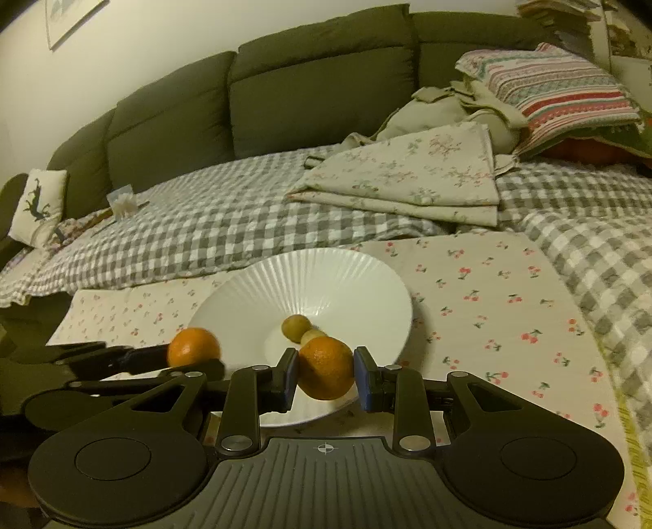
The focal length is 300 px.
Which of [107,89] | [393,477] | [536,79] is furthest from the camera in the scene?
[107,89]

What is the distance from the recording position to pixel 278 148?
0.824m

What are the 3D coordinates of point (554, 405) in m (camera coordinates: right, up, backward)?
(0.165, -0.091, -0.162)

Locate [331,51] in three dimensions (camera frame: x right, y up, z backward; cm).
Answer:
(1.3, 66.5, -69.6)

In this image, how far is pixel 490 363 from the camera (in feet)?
0.704

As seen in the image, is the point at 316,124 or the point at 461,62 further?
the point at 316,124

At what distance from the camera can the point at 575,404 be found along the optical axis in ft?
0.497

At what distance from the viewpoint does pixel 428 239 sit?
345 millimetres

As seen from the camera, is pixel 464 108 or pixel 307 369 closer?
pixel 307 369

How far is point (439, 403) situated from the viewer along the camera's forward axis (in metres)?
0.083

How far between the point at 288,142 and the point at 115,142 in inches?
30.21

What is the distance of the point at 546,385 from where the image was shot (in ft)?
0.577

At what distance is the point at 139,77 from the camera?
0.907 meters

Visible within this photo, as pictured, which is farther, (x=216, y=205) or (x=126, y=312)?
(x=216, y=205)

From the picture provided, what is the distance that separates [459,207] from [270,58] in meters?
0.799

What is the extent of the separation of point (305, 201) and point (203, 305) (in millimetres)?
219

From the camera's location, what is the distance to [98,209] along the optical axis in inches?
38.96

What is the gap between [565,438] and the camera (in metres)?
0.046

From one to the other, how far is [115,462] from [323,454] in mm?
43

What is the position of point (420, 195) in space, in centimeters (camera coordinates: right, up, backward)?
(12.4, 11.5, -38.4)

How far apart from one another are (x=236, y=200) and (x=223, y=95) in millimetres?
607

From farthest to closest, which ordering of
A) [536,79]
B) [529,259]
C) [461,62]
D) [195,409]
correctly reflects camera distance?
[461,62], [536,79], [529,259], [195,409]

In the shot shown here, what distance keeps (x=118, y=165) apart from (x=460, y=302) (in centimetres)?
125.7
